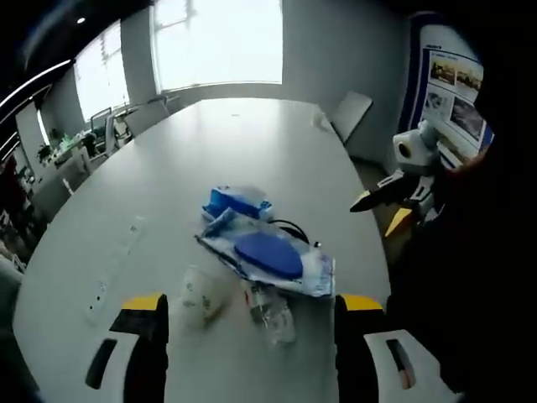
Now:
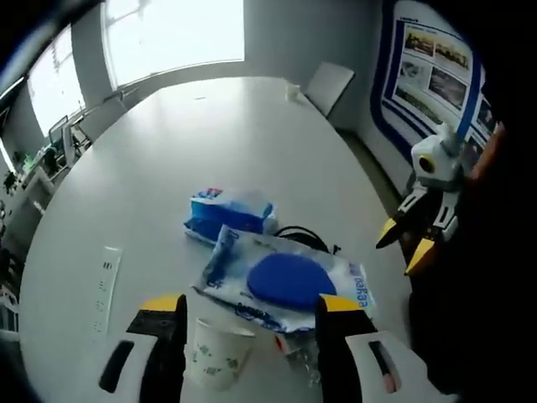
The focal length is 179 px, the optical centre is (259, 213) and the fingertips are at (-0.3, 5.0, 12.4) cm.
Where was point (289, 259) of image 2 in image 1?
[271, 238]
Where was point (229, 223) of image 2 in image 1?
[235, 211]
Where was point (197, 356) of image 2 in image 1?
[182, 291]
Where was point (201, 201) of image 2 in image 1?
[218, 190]
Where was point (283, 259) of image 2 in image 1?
[266, 238]
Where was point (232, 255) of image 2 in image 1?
[228, 226]
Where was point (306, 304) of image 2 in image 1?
[274, 268]
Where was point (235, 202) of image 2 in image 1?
[242, 196]
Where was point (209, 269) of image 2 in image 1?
[210, 228]
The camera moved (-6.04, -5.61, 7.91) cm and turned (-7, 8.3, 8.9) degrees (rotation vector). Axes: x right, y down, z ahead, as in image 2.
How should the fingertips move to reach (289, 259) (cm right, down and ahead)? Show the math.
Match in image 1: (271, 238)
Lens distortion: small
Without the rotation = (271, 238) rotated by (7, -8.3, -8.9) degrees = (247, 216)
Disparity in y = 216 - 259 = -43 px
Pixels from centre = 216 - 213 = 3 px
Depth = (focal length * move down - pixels from centre * move ahead) / disparity = (179 * (-5.61) - 3 * 7.91) / (-43) = (-1004.19 - 23.73) / (-43) = -1027.92 / (-43) = 23.9 cm
Right of the camera: about 4.1 cm
Down from the camera: about 6.3 cm
From the fingertips = (right, down, depth) - fingertips = (4.1, 6.3, 23.9) - (-0.3, 5.0, 12.4) = (4.4, 1.3, 11.5) cm
Between the fingers? no
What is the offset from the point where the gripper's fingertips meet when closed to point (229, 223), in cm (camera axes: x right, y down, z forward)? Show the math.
Match in image 1: (235, 211)
Lens distortion: small
Without the rotation = (235, 211) rotated by (7, -8.3, -8.9) degrees = (206, 195)
Disparity in y = 195 - 223 = -28 px
Pixels from centre = 195 - 213 = -18 px
Depth = (focal length * move down - pixels from centre * move ahead) / disparity = (179 * (-5.61) - (-18) * 7.91) / (-28) = (-1004.19 - (-142.38)) / (-28) = -861.81 / (-28) = 30.8 cm
Right of the camera = (x - centre x) * depth / focal length = (229 - 259) * 30.8 / 179 = -5.2 cm
Down from the camera = (y - centre y) * depth / focal length = (223 - 213) * 30.8 / 179 = 1.7 cm
From the fingertips = (right, down, depth) - fingertips = (-5.2, 1.7, 30.8) - (-0.3, 5.0, 12.4) = (-4.9, -3.3, 18.4) cm
Between the fingers? no
